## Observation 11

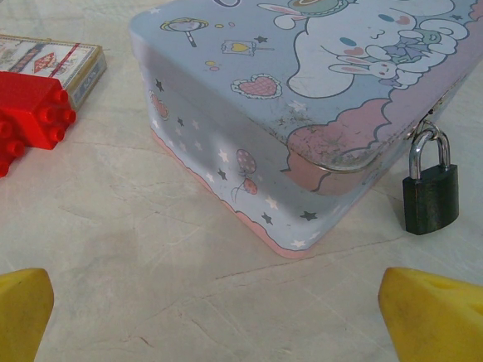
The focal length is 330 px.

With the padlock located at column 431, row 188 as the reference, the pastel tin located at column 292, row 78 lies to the left in the picture.
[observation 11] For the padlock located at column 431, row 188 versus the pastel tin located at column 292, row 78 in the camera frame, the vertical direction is down.
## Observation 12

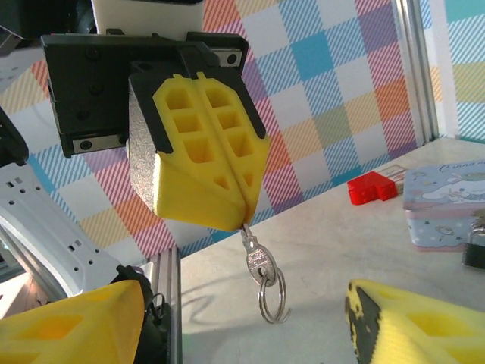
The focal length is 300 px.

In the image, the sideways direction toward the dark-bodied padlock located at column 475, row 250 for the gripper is right.
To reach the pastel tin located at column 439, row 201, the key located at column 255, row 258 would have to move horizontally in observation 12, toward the right.
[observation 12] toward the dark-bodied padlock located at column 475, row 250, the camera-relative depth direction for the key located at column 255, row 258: farther
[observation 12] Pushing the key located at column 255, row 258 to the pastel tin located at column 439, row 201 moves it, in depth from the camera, farther
